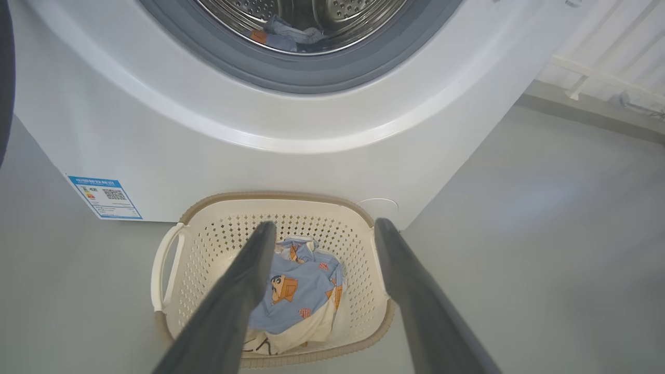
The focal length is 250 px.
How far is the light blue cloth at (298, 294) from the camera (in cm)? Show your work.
Physical size ≈ 13.6 cm
Edge pixels: (285, 329), (316, 250)
Apparent size = √((316 − 285)² + (329 − 250)²) = 85 px
Distance = focal length × physical size ÷ apparent size = 250 × 13.6 ÷ 85 = 40.0 cm
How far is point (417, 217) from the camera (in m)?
0.606
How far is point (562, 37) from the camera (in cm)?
25.3
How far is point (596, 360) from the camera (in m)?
0.471
